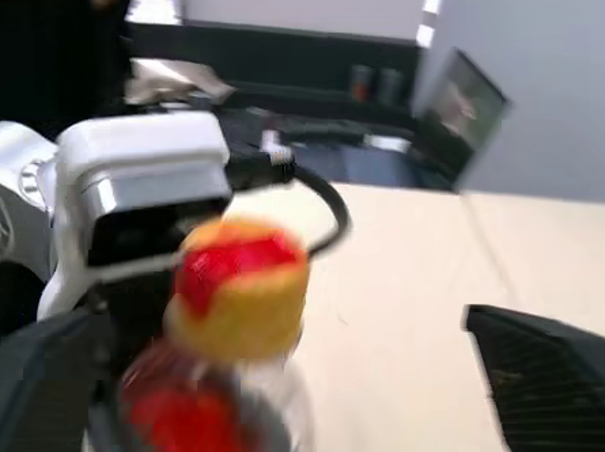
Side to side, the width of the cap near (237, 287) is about 29 millimeters.
